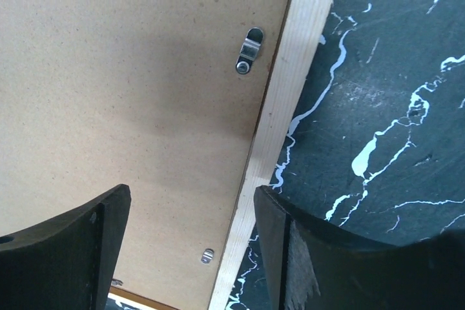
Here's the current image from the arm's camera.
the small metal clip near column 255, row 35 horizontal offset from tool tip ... 3.3 cm to the right
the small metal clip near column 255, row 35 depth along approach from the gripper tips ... 4.9 cm
